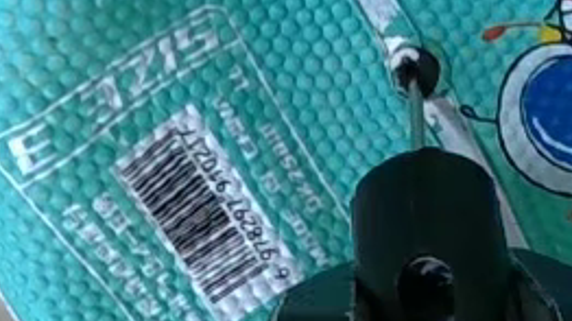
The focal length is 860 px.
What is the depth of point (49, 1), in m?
0.105
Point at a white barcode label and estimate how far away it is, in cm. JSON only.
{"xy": [182, 175], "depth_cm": 11.7}
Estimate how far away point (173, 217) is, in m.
0.118
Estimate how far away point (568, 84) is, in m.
0.126
